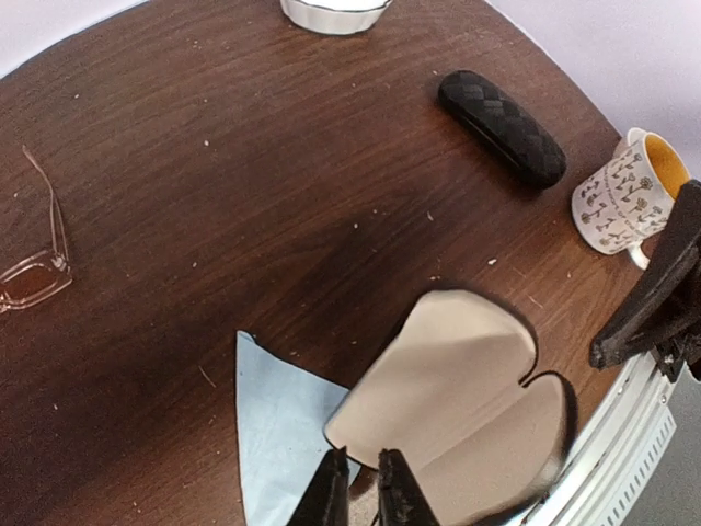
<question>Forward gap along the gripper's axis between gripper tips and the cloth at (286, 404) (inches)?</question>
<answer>4.7 in</answer>
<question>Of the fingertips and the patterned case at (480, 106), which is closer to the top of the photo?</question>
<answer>the patterned case at (480, 106)</answer>
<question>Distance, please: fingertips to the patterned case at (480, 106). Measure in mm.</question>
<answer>346 mm</answer>
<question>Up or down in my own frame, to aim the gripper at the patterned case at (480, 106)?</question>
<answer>up</answer>
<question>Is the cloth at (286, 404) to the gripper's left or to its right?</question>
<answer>left</answer>
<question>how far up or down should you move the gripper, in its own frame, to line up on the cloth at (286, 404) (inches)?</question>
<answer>3.7 in down</answer>
